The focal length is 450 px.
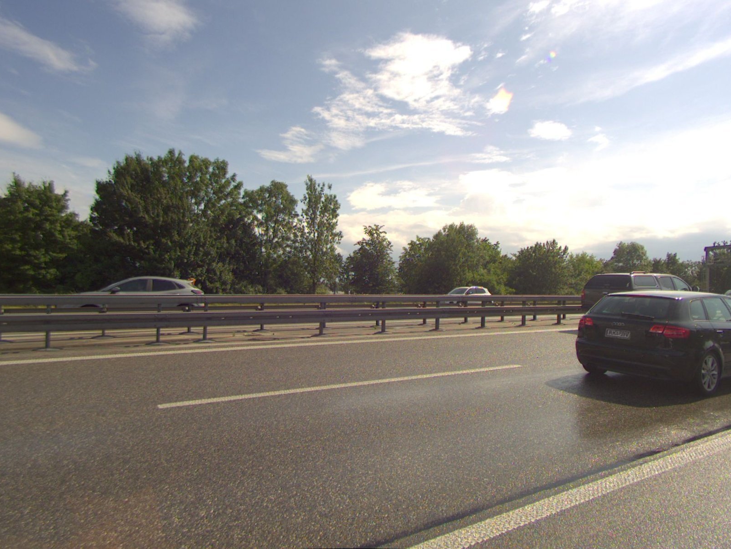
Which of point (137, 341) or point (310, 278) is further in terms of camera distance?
point (310, 278)

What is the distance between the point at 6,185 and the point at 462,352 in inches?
1254

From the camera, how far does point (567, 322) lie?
7.01 metres

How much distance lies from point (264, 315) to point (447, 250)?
38.1 m

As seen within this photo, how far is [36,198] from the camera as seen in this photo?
28.5m

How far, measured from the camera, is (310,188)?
40683mm

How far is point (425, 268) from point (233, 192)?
20845 millimetres

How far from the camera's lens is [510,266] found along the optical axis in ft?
187

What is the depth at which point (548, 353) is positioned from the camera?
30.2ft

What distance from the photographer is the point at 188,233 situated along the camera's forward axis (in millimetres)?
31515

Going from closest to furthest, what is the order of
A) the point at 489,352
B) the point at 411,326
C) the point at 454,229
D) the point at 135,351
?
the point at 135,351, the point at 489,352, the point at 411,326, the point at 454,229

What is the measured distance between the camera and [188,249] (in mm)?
31096

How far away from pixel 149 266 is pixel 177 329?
70.3ft

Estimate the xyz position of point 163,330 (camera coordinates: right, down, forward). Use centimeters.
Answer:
(-528, 141, 1161)

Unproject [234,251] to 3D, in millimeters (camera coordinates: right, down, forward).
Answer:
(-11080, -1831, 37698)

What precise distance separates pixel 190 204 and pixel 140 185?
4.91 m

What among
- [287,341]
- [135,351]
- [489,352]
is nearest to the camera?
[135,351]

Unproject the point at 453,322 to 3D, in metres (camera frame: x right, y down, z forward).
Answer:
(3.01, 1.59, 15.56)

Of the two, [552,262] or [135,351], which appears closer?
[135,351]

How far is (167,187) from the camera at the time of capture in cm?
3703

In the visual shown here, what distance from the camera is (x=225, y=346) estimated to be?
8.98 metres

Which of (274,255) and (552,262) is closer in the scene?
(274,255)

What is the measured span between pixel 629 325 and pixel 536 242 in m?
53.4
